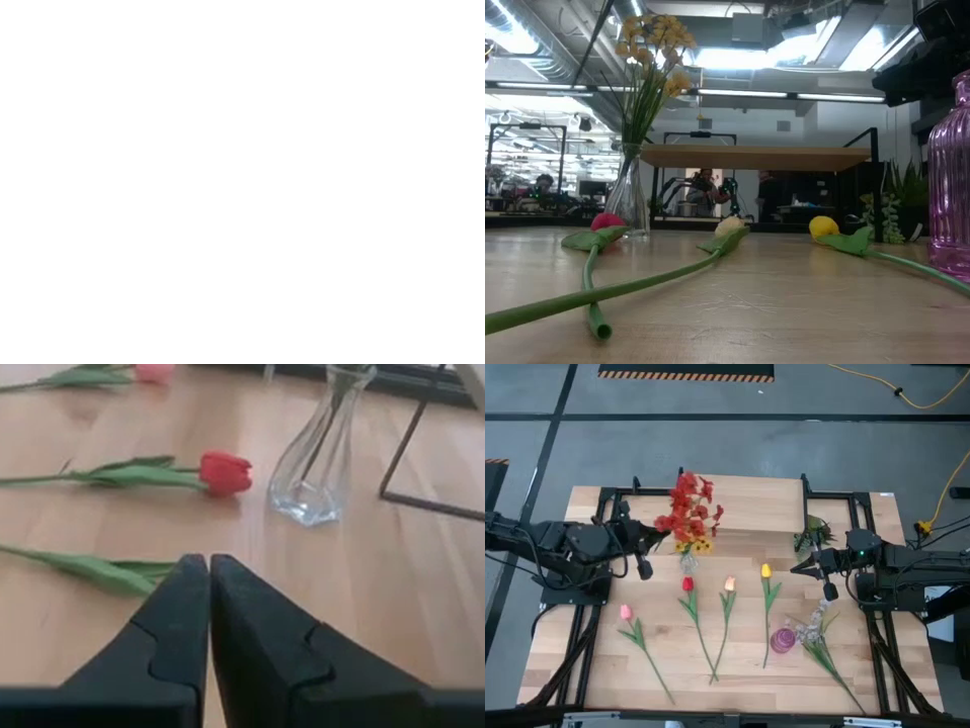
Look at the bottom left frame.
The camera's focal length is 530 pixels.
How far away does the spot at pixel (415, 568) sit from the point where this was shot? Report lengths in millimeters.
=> around 439 millimetres
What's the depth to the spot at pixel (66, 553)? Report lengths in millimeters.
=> around 363 millimetres
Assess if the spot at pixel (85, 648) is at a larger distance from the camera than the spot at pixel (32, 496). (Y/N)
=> N
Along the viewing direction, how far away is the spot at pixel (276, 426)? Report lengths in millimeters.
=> around 567 millimetres
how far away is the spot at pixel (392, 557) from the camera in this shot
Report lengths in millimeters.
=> around 442 millimetres
